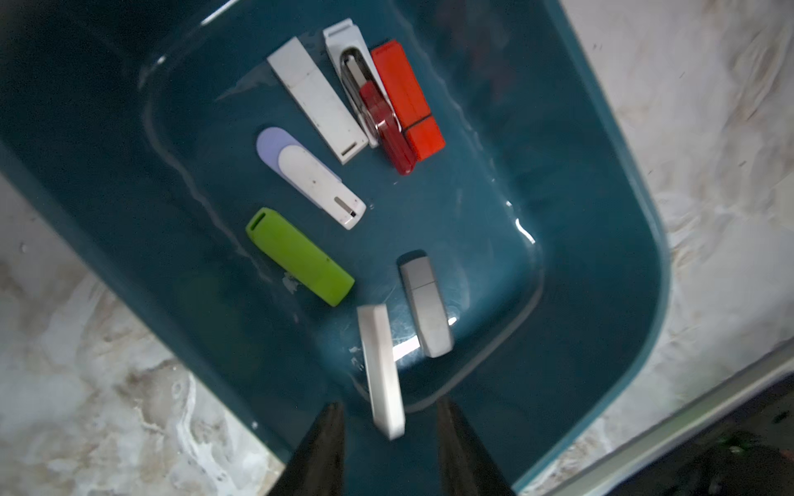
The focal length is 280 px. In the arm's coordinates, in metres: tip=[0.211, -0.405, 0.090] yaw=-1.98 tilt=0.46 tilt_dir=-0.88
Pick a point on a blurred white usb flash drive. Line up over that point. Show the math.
Blurred white usb flash drive: pixel (381, 369)
Spot straight below the gripper: (378, 372)
Offset right in the image ≈ 0.002 m
Offset up in the image ≈ 0.001 m
Image right, in the arm's axes = (cos(yaw), sin(yaw)) = (cos(-1.98), sin(-1.98)) = (-0.398, -0.917)
Image up, in the arm's axes = (-sin(yaw), cos(yaw)) = (0.917, -0.398)
Move = offset right × image right + offset up × image up = 0.002 × (-0.398, -0.917) + 0.001 × (0.917, -0.398) = (0.000, -0.002) m
Target = tip + move = (0.211, -0.405) + (0.000, -0.002) = (0.211, -0.407) m
Length of the move = √(0.000² + (-0.002)²) = 0.002 m
Lined up before moving (within 0.02 m)? 0.002 < 0.02, so yes
